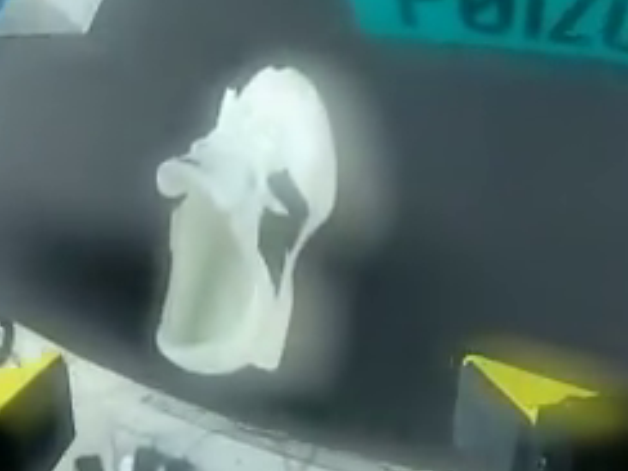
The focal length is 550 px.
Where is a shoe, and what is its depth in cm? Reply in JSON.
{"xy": [250, 186], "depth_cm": 42.7}
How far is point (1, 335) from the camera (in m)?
1.54
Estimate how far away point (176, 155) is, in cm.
58.1
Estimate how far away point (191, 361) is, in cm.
40.0
